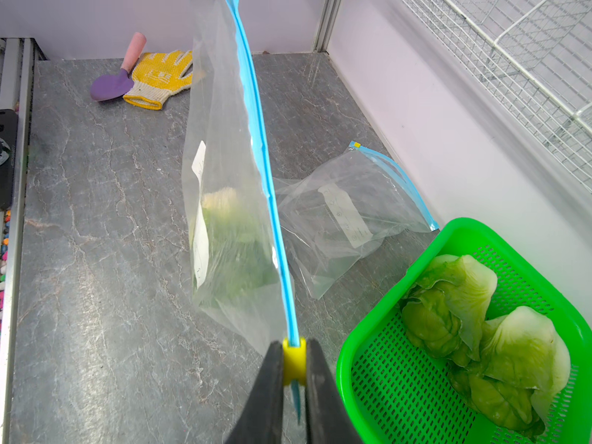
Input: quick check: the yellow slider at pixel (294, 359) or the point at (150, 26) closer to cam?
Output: That would be the yellow slider at pixel (294, 359).
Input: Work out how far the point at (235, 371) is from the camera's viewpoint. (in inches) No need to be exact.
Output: Roughly 13 in.
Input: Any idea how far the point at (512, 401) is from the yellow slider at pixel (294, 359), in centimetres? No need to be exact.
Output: Around 39 cm, point to point.
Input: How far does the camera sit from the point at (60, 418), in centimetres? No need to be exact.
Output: 28 cm, roughly.
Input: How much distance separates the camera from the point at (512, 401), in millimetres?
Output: It's about 319 mm away.
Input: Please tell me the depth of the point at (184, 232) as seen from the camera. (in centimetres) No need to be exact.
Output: It's 41 cm away.
